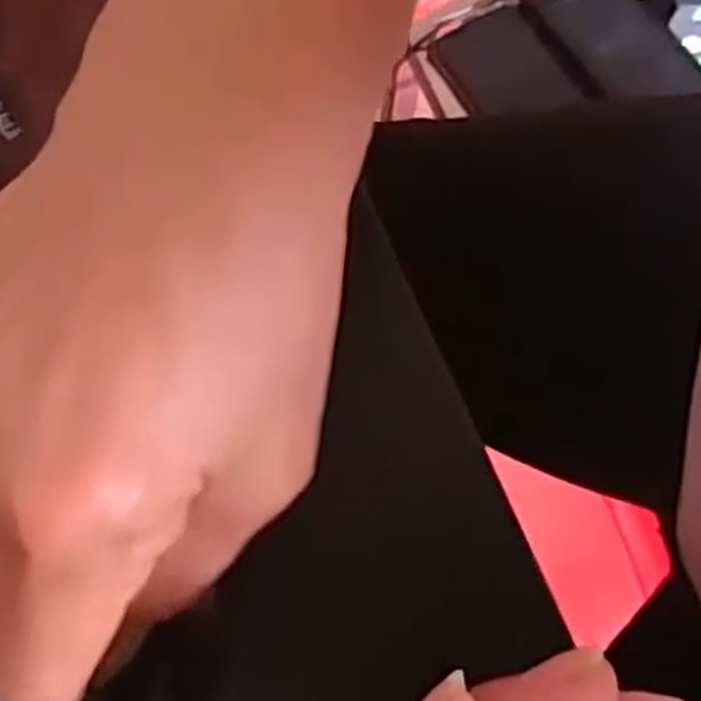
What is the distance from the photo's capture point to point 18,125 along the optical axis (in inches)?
10.28

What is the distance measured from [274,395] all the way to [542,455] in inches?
14.58

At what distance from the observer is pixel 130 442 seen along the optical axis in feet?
0.485

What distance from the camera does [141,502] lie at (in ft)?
0.484

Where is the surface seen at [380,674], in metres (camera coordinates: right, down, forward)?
(0.006, 0.074, 0.230)

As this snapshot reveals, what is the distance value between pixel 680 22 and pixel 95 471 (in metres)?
0.715

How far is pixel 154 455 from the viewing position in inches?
5.90

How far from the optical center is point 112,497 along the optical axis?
0.145m

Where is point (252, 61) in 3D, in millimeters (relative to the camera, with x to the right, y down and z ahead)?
(-18, -53, 177)

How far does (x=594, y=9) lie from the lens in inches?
29.68

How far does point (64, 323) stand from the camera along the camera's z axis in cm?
15.4

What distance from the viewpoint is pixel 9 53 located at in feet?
0.877

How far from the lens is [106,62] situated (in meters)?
0.182

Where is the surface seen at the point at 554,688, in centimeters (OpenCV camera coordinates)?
(3.4, 5.8, 18.0)
